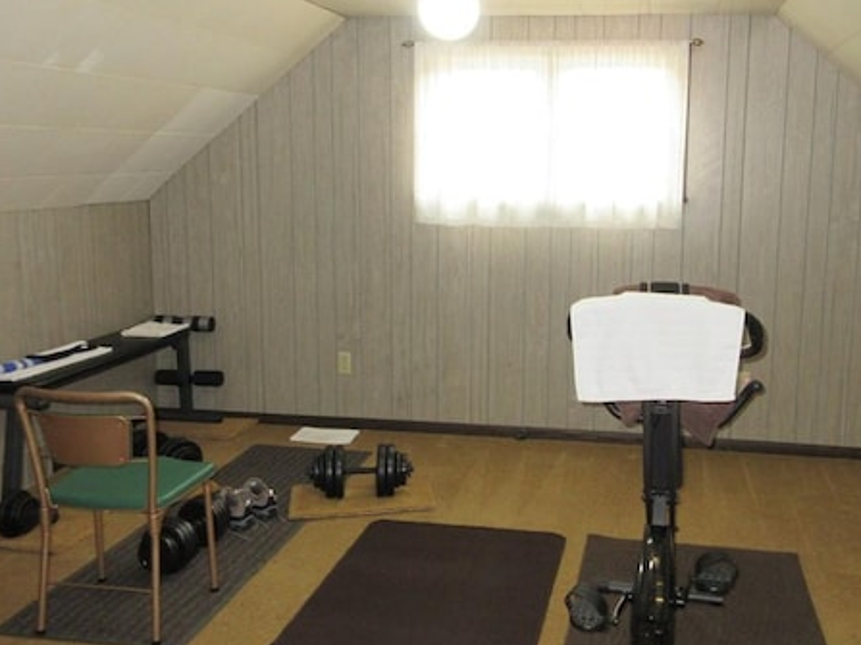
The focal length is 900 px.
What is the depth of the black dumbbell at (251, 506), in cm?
368.4
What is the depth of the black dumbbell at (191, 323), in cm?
491.8
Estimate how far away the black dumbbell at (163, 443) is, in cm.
397.7
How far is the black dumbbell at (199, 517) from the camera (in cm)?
346.3
